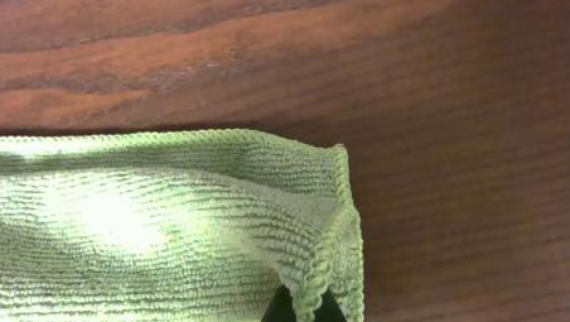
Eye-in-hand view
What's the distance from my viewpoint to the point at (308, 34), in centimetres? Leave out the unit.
14.1
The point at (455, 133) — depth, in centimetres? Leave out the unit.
13.0
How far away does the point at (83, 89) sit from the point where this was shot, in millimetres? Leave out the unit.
150
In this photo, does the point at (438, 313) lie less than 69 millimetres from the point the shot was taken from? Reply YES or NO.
NO.
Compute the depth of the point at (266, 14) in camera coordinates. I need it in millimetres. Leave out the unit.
144
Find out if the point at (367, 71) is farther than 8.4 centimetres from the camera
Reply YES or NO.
YES.
